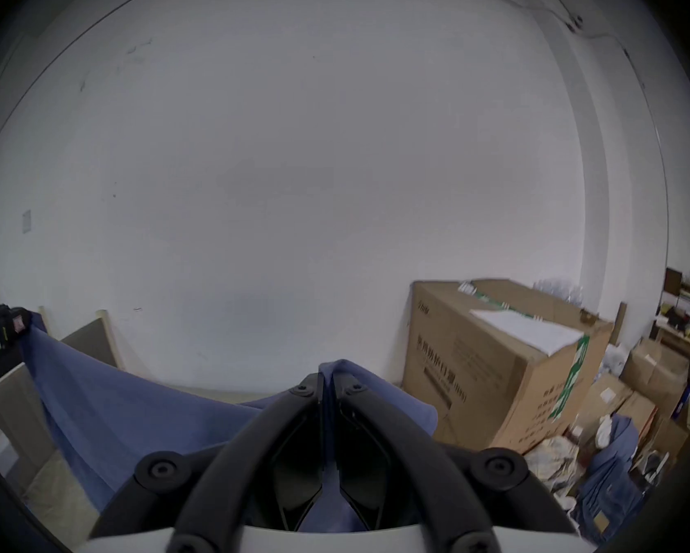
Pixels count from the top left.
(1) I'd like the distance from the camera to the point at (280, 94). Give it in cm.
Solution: 68.4 centimetres
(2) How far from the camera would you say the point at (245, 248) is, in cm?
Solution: 80.9 centimetres
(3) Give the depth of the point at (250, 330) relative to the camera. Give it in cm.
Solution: 88.2 centimetres
